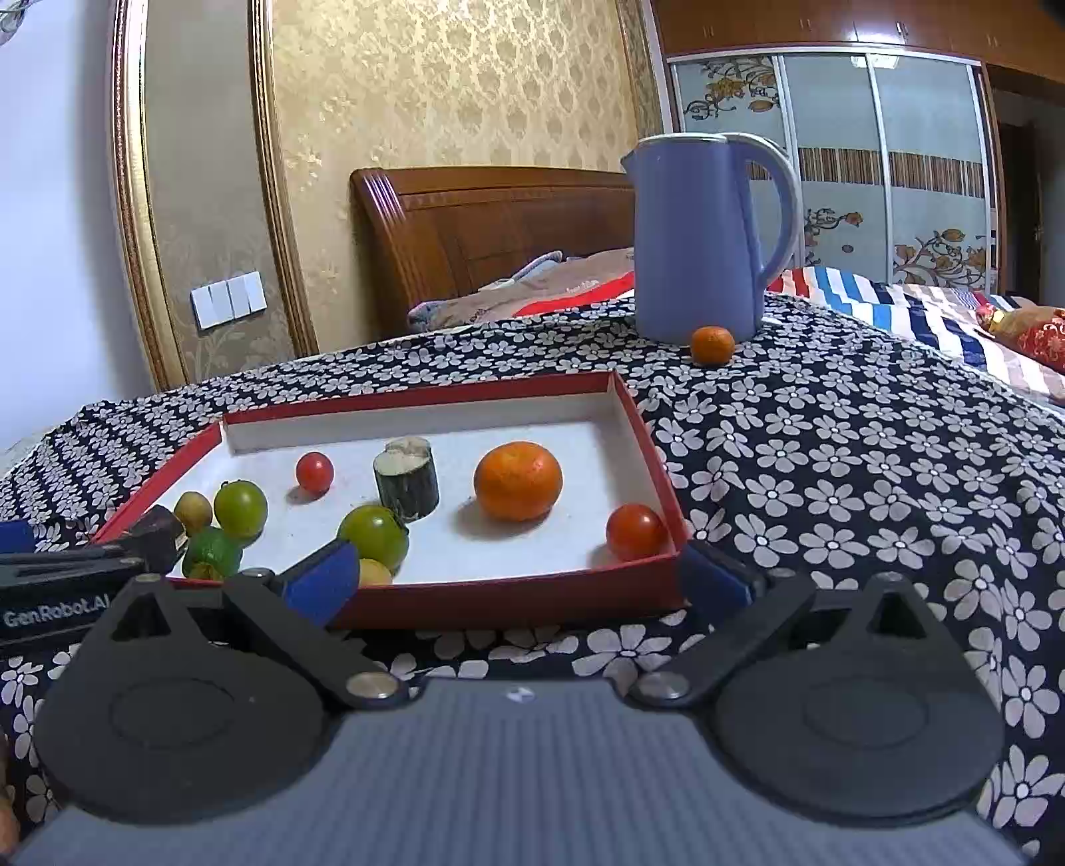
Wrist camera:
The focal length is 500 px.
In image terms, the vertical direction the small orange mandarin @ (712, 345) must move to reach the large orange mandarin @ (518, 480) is down.
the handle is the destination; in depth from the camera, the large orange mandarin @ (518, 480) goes farther
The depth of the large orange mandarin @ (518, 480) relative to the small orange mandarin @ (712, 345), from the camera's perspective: closer.
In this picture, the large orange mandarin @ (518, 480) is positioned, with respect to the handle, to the left.
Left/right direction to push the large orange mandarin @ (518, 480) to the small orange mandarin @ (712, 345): right.
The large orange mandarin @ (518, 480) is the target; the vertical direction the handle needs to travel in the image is down.
